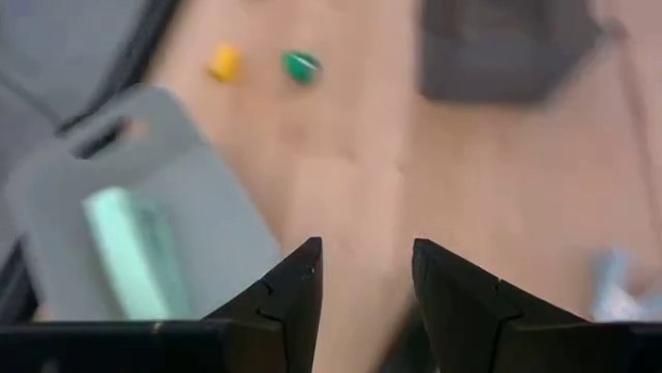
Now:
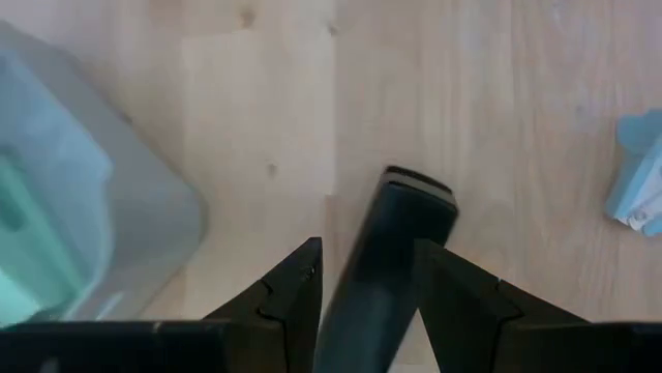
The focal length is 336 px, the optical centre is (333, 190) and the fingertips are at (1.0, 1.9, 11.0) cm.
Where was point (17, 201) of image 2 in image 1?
[159, 238]
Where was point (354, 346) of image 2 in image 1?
out of view
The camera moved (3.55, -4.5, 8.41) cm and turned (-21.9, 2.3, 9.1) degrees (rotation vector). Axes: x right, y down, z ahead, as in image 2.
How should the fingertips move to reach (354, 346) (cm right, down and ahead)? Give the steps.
Match in image 1: out of view, so can't triangulate
Depth by eye ≈ 14.8 cm
Right of the camera = (x - centre x) * depth / focal length = (354 - 333) * 14.8 / 336 = 0.9 cm
Down from the camera = (y - centre y) * depth / focal length = (346 - 190) * 14.8 / 336 = 6.9 cm
From the fingertips = (right, down, depth) - fingertips = (0.9, 6.9, 14.8) - (1.0, 1.9, 11.0) = (-0.1, 5.0, 3.8) cm
Between the fingers? no
